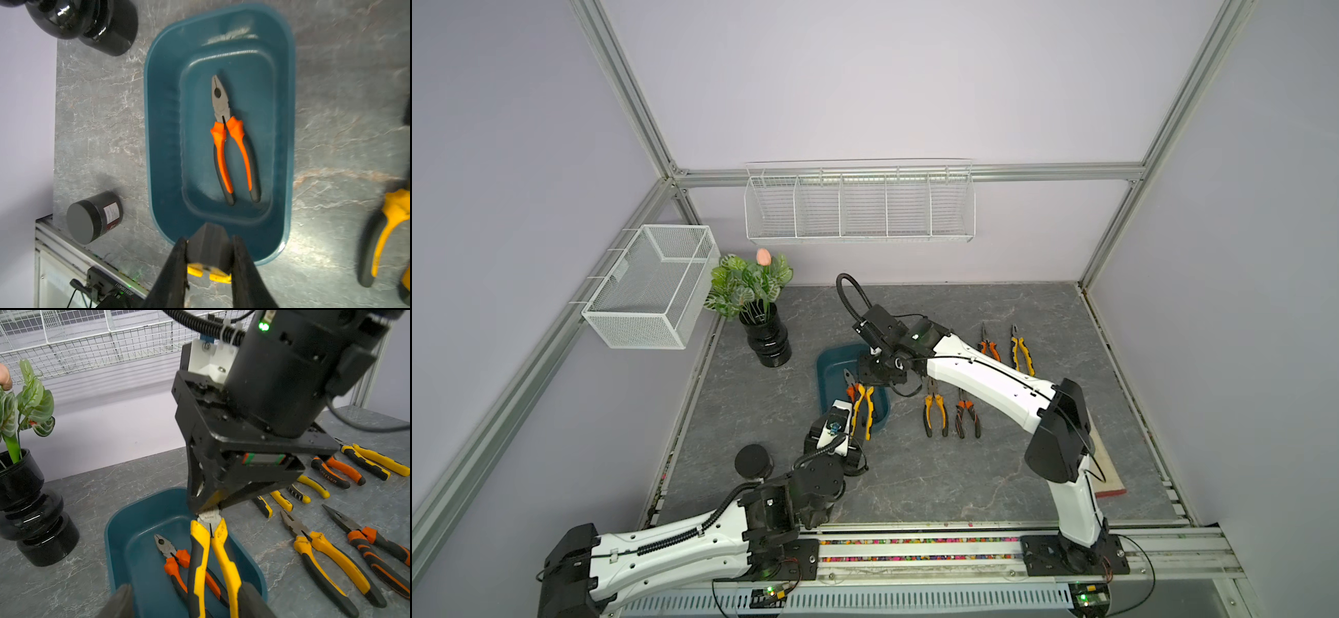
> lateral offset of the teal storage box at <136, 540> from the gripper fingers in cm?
8.3 cm to the left, roughly.
